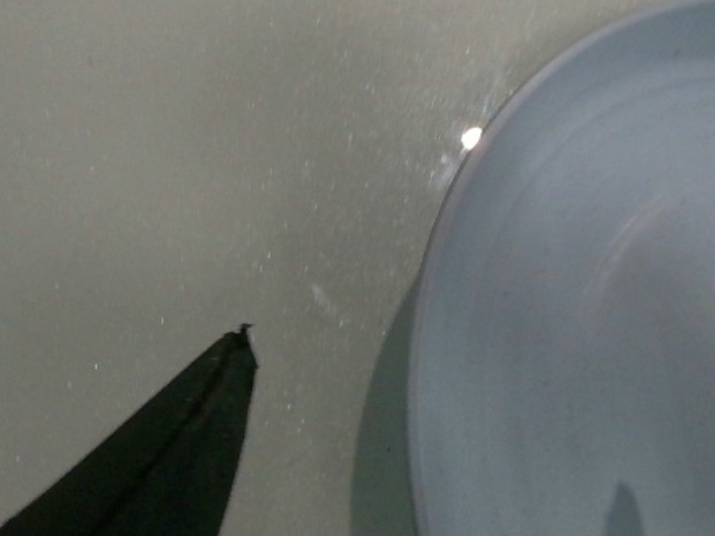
Along the gripper's axis, how far is the plate at x=693, y=274 ahead of the jaws (centimetres)? 5 centimeters ahead.
If you want to line up with the plate at x=693, y=274, is it a left or a right move? Right, judging by the image.
